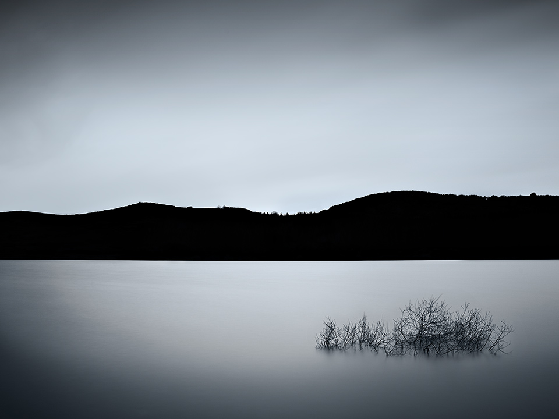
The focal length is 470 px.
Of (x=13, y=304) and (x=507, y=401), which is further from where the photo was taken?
(x=13, y=304)

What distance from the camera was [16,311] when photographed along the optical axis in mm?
21453

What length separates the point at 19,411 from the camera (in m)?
7.37

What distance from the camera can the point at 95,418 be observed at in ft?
23.0

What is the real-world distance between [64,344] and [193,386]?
6.59m

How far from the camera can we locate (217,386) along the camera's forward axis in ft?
29.7

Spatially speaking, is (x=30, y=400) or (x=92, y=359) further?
(x=92, y=359)

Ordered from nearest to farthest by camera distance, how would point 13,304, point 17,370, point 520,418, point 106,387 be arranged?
point 520,418 < point 106,387 < point 17,370 < point 13,304

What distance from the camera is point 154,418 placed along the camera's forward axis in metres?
7.04

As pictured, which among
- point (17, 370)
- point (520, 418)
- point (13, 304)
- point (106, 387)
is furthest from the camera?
point (13, 304)

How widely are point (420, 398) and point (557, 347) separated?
279 inches

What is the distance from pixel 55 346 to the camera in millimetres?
13258

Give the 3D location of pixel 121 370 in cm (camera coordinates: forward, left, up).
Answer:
(1029, 348, -356)

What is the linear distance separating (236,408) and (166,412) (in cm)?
114

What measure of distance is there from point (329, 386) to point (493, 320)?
11.4 meters

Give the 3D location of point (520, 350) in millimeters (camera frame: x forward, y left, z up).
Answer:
(12453, -6438, -3775)

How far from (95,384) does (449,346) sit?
831 cm

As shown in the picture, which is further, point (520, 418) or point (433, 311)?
point (433, 311)

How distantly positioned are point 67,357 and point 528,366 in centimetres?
1110

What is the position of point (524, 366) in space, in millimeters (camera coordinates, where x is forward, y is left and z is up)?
(10594, -5569, -3583)

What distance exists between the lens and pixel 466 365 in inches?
412

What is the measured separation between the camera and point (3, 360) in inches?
448

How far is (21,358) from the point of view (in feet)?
38.1
